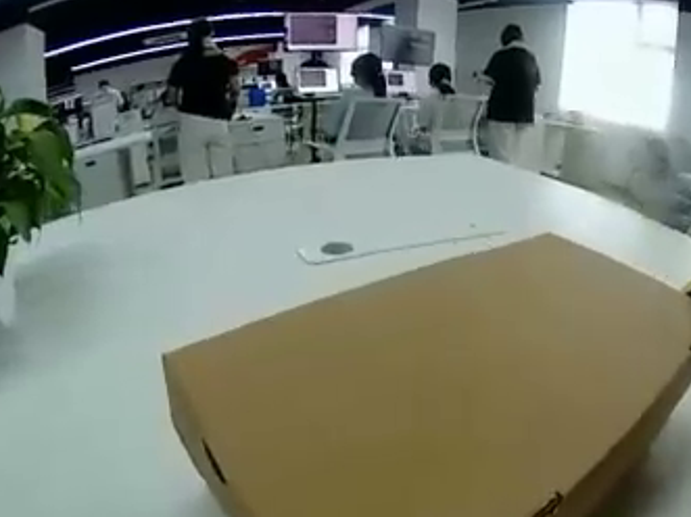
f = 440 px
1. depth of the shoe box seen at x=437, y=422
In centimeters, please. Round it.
Around 13 cm
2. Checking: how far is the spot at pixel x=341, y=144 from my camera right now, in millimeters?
Around 2624 mm
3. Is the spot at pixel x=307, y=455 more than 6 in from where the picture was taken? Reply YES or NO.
NO
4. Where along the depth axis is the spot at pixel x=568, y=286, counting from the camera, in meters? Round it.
Around 0.22 m
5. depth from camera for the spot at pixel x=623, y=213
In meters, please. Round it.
Around 0.77 m
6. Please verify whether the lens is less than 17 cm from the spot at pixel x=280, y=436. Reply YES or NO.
YES
